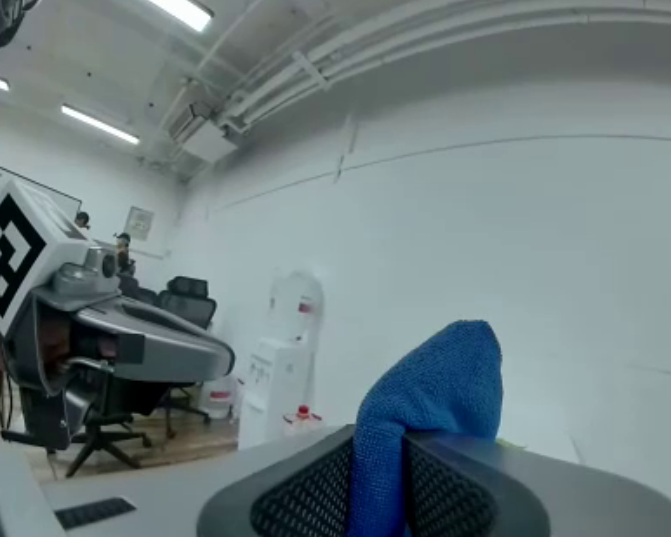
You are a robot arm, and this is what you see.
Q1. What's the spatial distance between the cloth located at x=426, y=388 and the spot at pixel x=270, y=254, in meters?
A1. Approximately 2.31m.

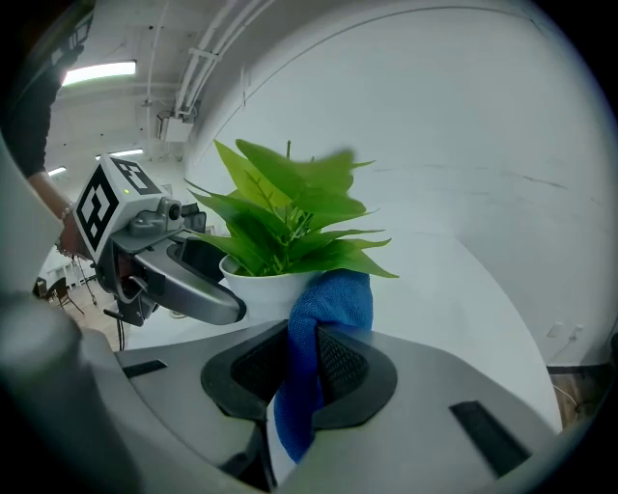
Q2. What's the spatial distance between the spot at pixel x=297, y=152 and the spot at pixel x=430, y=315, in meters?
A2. Approximately 1.22m.

